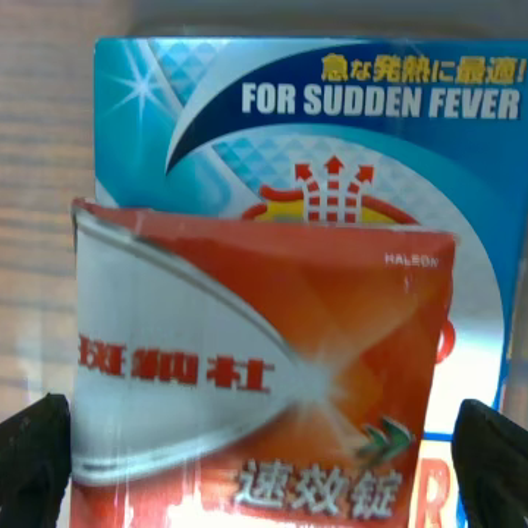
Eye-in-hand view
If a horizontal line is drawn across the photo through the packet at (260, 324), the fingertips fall below it.
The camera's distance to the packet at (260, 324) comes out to 9 cm.
